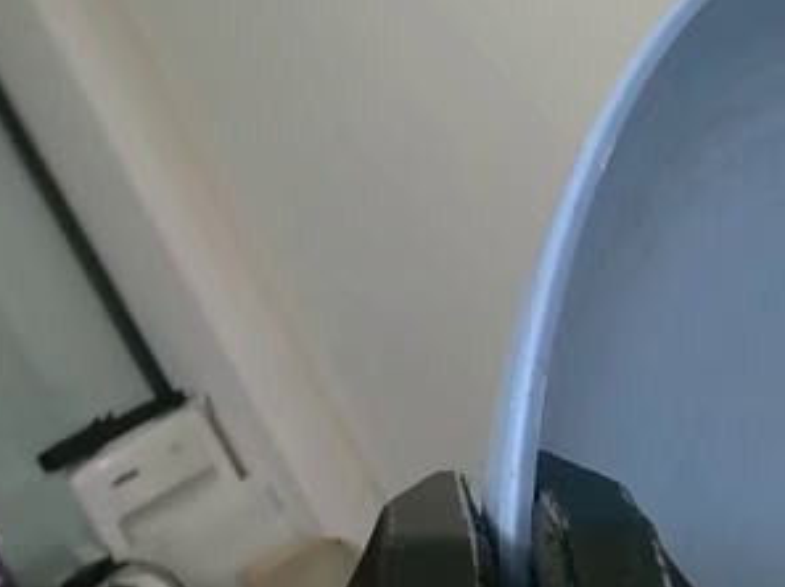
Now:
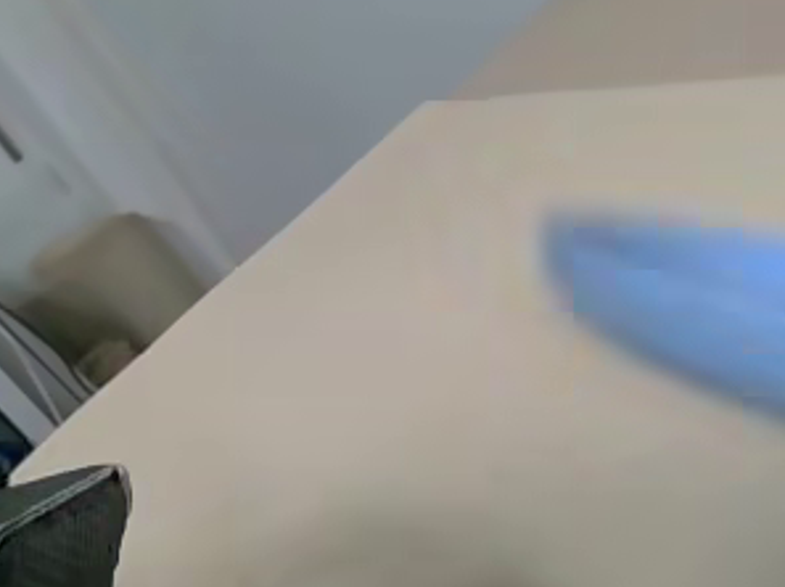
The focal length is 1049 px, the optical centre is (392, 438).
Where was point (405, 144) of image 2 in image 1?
hidden
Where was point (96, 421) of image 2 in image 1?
out of view
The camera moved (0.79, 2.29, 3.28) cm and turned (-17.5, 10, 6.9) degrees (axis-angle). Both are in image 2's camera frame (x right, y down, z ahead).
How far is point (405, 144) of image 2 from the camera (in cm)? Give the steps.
In image 1: hidden, so can't triangulate
Estimated depth ≈ 75.7 cm
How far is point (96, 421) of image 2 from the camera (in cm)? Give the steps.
In image 1: out of view, so can't triangulate
Estimated depth ≈ 66.8 cm
